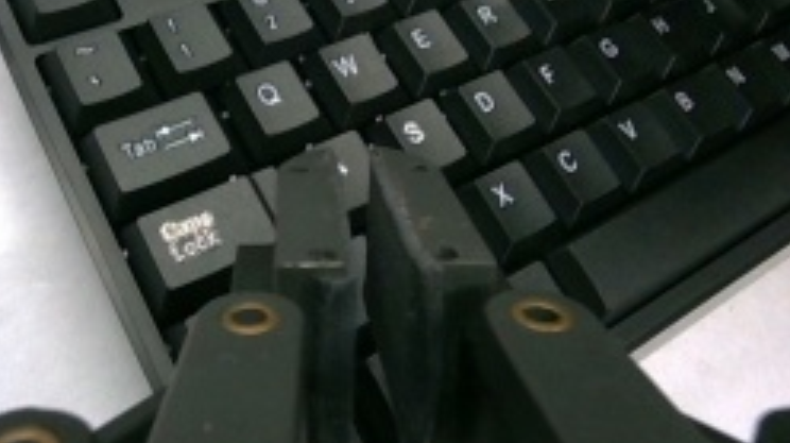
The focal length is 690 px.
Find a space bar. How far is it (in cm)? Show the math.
Pixel: (683, 224)
Opposite edges: (714, 159), (756, 227)
Apparent span = sqrt((756 - 714)^2 + (227 - 159)^2) = 80 px
True span ≈ 1.7 cm
Depth = focal length * true span / apparent span = 690 * 1.7 / 80 = 14.7 cm
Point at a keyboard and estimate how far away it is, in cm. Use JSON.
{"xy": [415, 4], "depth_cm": 15.5}
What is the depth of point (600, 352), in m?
0.063
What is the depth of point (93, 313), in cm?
13.0
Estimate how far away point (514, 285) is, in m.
0.128
